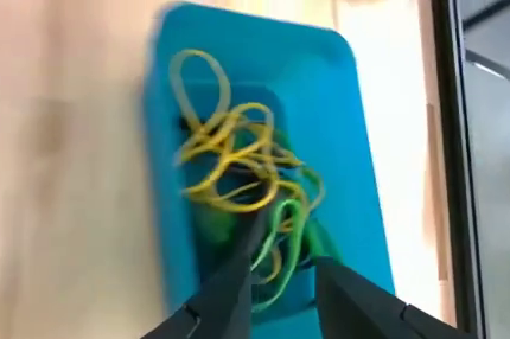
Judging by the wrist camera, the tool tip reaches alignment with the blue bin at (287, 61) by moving up.
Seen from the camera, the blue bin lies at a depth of 24.9 cm.
